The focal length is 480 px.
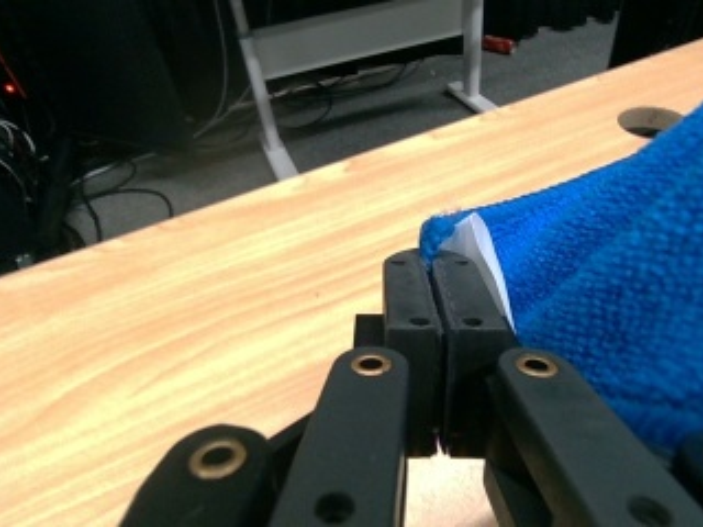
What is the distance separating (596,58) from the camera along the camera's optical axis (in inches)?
75.85

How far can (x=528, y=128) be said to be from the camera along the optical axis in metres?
0.358

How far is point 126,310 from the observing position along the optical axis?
273mm

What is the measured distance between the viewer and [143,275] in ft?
0.962

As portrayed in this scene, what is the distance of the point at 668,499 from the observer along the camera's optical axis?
0.047 m

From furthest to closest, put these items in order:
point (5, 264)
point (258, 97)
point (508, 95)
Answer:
point (508, 95) > point (258, 97) > point (5, 264)

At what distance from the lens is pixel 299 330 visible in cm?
24.7

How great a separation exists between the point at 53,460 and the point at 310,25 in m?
1.466

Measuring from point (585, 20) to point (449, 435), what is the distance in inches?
103.57

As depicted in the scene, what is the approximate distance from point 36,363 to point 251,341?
4.47 inches

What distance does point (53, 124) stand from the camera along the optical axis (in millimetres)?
1603

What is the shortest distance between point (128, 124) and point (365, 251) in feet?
4.650

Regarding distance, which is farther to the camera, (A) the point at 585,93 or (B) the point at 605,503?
(A) the point at 585,93

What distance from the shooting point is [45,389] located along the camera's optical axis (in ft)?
0.795

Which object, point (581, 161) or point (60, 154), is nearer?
point (581, 161)

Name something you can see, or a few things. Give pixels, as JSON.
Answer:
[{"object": "small white tag", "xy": [482, 258]}]

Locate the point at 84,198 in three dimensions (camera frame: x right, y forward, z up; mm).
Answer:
(-850, 1568, 207)

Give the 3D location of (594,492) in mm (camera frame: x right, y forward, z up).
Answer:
(25, 48, -24)
